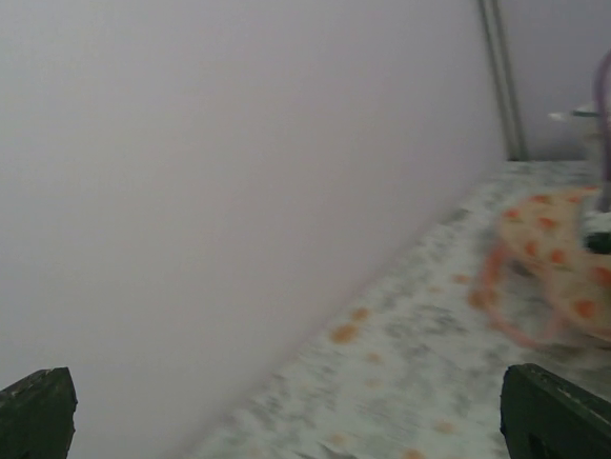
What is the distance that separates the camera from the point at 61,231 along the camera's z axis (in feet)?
1.352

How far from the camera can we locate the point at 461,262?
65.9 centimetres

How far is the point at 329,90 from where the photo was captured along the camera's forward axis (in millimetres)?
598

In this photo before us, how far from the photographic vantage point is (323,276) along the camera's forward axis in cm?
63.9

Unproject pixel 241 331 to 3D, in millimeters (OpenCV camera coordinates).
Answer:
(-81, 126, 562)

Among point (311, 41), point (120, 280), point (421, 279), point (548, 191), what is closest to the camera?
point (120, 280)

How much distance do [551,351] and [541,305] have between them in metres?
0.071

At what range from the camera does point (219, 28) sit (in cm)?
48.7

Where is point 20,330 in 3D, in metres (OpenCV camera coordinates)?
(-0.263, 0.093, 0.402)

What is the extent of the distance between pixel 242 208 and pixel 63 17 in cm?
26.3

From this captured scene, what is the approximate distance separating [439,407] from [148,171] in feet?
1.240

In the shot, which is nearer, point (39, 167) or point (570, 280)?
point (39, 167)

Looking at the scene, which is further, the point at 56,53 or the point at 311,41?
the point at 311,41

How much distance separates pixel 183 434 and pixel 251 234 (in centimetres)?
25.0

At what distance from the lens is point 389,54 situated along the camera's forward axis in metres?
0.659

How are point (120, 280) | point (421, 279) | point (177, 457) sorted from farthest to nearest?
point (421, 279) > point (177, 457) > point (120, 280)

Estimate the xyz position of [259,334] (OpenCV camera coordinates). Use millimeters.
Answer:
(-60, 134, 581)

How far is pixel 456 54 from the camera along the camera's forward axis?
2.492 ft

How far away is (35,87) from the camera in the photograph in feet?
1.257

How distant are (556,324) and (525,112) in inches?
19.47

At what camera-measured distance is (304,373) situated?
22.60 inches

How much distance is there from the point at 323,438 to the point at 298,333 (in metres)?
0.167
